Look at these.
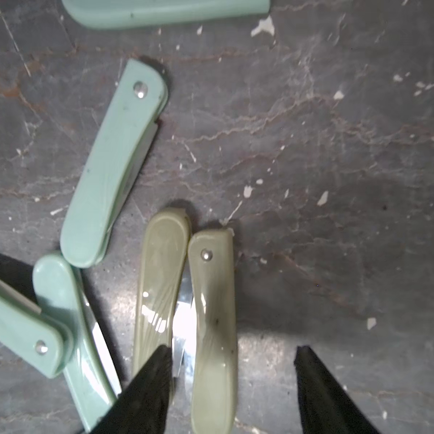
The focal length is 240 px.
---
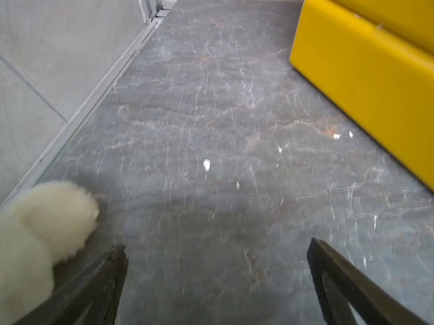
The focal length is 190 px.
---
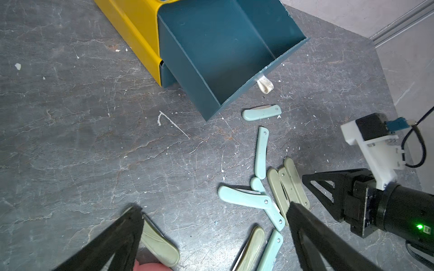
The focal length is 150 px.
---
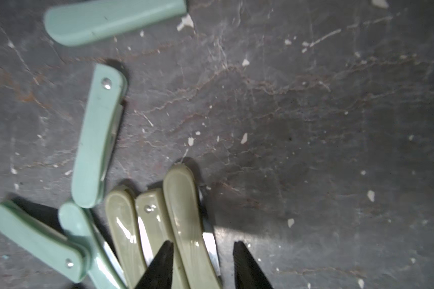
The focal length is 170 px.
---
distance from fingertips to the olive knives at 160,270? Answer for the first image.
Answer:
around 51 mm
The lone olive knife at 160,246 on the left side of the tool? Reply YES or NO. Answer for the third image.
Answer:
YES
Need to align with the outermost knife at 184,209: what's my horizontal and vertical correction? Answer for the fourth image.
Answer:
left: 15 mm, up: 4 mm
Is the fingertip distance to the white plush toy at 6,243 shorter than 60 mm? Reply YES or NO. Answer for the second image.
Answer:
NO
